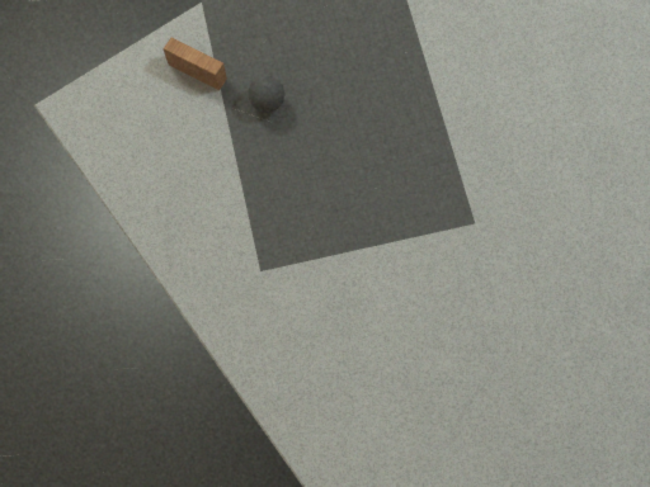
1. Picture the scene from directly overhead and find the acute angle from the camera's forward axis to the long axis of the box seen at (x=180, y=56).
62 deg.
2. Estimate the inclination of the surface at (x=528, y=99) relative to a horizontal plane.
0 deg.
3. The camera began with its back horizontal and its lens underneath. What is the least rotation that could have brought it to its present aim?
18 deg.
